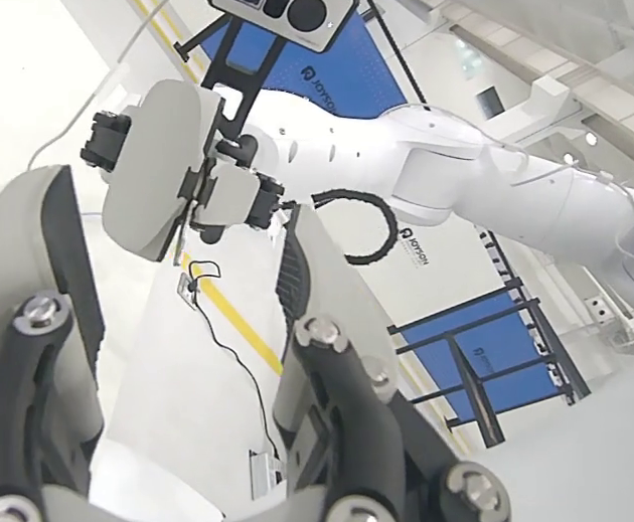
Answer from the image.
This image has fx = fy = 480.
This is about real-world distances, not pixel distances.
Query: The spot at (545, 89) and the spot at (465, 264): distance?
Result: 3.44 m
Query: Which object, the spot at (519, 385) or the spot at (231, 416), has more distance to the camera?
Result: The spot at (519, 385)
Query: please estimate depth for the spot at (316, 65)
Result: 2.80 m
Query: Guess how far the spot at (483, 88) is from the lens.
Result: 6.78 m
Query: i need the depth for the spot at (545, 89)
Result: 6.14 m
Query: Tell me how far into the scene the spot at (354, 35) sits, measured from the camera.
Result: 2.72 m
